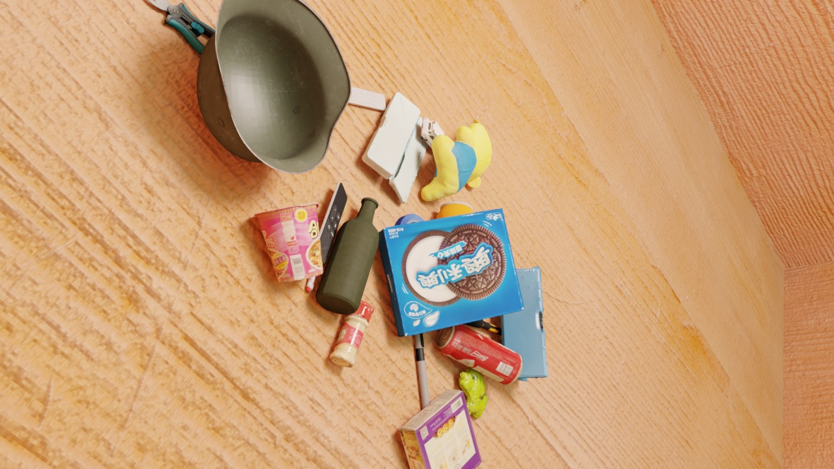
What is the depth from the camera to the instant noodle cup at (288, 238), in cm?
90.8
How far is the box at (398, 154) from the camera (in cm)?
116.4
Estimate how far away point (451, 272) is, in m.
1.063
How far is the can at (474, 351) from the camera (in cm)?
114.6
